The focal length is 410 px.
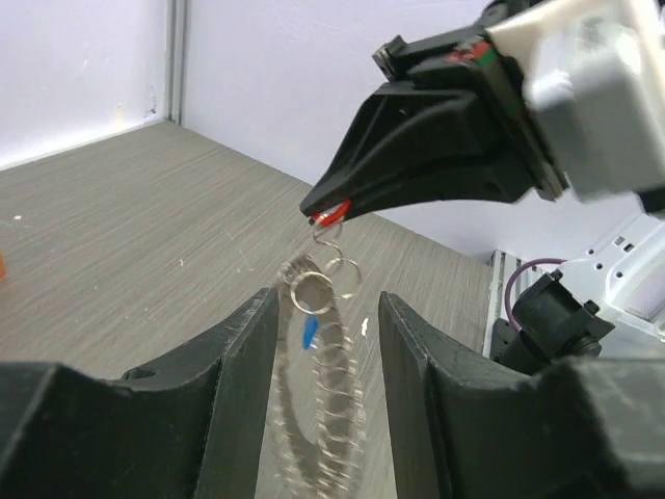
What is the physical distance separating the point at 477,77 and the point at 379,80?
23.74 inches

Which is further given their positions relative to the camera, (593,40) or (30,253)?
(30,253)

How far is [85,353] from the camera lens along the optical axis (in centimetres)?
39.1

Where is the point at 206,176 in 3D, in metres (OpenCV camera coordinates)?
(-0.220, -0.131, 0.708)

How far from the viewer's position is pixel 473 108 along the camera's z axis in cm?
15.0

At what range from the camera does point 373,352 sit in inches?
19.24

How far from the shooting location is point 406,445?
92 mm

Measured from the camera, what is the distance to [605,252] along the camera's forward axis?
0.405 metres

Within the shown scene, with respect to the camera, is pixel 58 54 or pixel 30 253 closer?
pixel 30 253

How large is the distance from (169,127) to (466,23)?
57.9 centimetres

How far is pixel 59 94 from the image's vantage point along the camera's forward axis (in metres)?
0.639

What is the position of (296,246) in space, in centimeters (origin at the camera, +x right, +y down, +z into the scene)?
(-5.4, -0.7, 61.6)

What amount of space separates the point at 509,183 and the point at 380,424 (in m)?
0.325

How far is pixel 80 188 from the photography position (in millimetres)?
590

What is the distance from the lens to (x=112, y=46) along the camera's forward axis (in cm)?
69.0

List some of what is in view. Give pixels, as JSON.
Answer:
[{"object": "keyring", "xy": [328, 395]}]

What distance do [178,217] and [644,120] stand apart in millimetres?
582

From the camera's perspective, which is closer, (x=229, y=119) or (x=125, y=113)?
(x=125, y=113)
